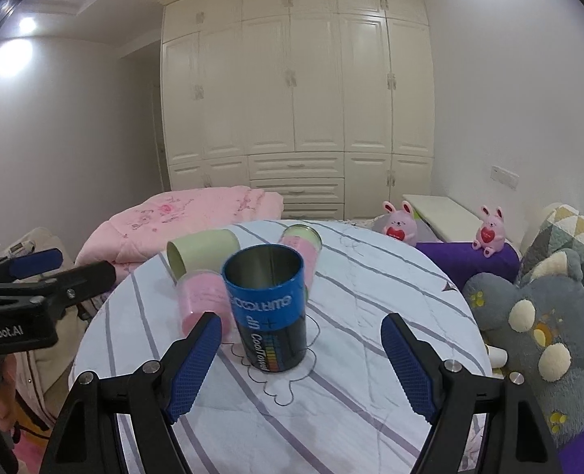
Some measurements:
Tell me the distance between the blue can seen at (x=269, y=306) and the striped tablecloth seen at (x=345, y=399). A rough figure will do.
11 cm.
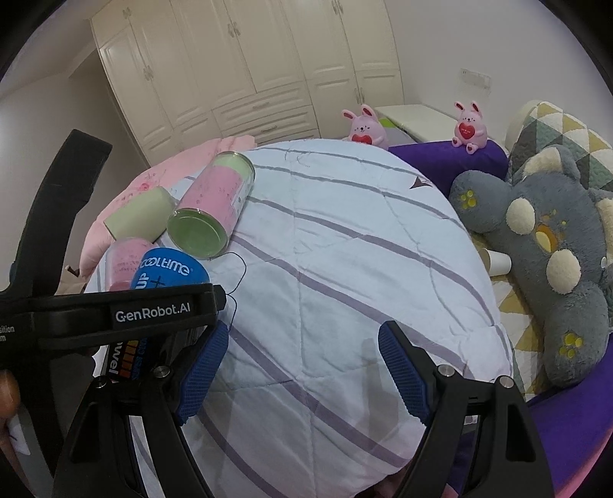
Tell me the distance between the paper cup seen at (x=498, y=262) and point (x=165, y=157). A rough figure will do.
239 cm.
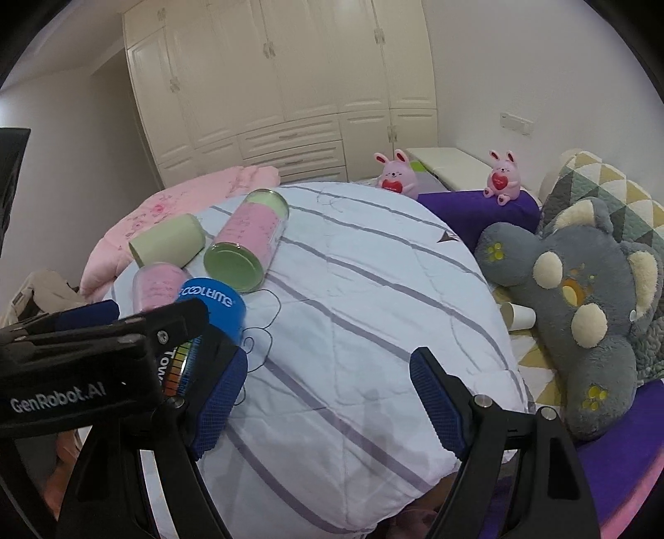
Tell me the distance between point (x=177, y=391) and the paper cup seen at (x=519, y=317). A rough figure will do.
64 cm.
